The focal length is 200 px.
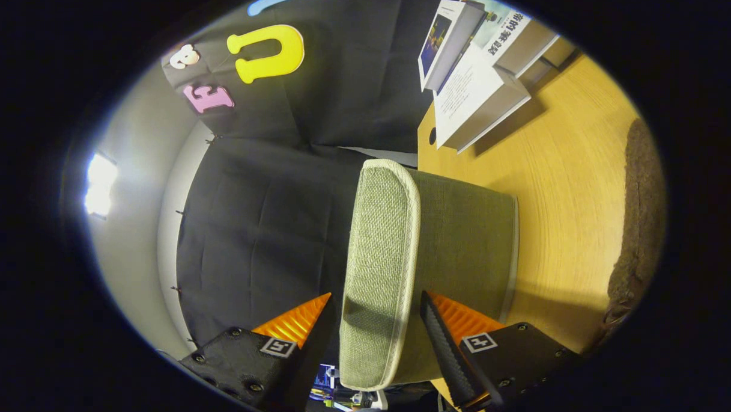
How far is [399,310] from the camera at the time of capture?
0.110m

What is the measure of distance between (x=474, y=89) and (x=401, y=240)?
199mm

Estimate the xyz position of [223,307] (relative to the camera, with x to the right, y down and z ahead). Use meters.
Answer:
(-0.855, 0.652, 0.775)

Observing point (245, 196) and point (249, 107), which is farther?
point (245, 196)

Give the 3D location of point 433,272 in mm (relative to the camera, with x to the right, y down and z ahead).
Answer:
(54, 60, 142)

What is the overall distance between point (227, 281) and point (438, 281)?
1.156 metres

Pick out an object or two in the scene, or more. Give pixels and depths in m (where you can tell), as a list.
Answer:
- green fabric storage box (432,257): 0.144 m
- wooden table (576,190)

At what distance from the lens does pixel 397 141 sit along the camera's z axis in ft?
2.812

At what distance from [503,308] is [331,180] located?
0.935m

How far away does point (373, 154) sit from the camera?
1.025m

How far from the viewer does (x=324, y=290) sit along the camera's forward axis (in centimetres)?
84.5

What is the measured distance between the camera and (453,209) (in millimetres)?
158

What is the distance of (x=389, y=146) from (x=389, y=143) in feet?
0.094

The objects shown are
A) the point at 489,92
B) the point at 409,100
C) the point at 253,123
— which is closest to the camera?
the point at 489,92

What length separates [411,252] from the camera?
11.8 centimetres

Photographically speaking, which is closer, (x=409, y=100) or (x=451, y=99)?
(x=451, y=99)

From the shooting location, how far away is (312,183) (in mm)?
979

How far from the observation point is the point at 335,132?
88.3 centimetres
